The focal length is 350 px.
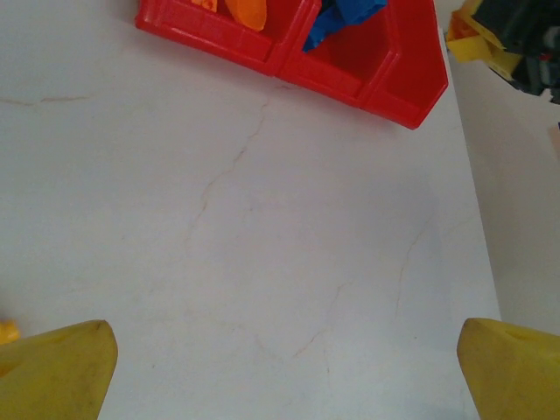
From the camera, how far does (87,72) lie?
228 millimetres

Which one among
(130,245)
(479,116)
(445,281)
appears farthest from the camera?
(479,116)

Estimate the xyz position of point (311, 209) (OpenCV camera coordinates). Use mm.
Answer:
(31, 0, 342)

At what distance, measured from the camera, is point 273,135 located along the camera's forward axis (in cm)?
32.7

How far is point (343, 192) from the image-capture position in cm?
37.9

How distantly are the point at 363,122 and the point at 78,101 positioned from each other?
317 mm

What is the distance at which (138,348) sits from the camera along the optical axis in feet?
0.71

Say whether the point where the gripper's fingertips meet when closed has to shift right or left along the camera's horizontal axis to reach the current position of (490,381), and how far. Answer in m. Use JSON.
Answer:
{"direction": "right", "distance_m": 0.048}

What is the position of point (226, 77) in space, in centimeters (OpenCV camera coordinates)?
(-4.8, -11.7, 30.3)

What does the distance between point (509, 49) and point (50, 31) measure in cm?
33.0

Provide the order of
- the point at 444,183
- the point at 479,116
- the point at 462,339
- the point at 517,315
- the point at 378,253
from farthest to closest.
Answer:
the point at 479,116
the point at 517,315
the point at 444,183
the point at 378,253
the point at 462,339

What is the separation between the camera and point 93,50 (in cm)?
23.3

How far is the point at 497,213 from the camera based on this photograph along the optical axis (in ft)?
2.17

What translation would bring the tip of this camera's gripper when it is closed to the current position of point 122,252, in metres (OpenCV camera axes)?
(-0.104, -0.007, 0.128)

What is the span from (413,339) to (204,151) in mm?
332

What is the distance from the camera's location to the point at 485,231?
2.215ft

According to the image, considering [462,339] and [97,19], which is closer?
[462,339]

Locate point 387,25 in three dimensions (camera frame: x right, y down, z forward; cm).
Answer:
(11.0, -18.8, 35.0)

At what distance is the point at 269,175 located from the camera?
0.31 meters

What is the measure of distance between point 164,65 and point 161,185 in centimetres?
9.6

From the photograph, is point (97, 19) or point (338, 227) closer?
point (97, 19)

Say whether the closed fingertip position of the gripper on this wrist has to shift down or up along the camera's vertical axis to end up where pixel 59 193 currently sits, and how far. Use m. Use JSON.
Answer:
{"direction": "up", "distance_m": 0.044}

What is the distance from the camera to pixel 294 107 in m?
0.35

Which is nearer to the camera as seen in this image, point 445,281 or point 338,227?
point 338,227

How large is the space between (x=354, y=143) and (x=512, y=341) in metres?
0.35

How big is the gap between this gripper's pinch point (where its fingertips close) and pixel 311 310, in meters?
0.23

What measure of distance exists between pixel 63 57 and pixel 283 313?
248mm
